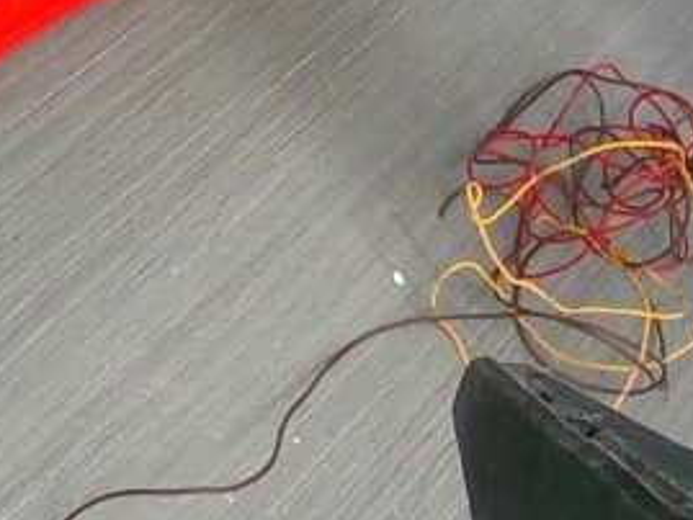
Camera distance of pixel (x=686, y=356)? Approx. 52.8 cm.
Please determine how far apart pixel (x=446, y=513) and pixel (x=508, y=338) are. Approx. 7.9 cm.
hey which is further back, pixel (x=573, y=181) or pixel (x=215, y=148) Pixel (x=573, y=181).
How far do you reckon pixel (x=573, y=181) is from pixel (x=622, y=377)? Approx. 8.8 cm.
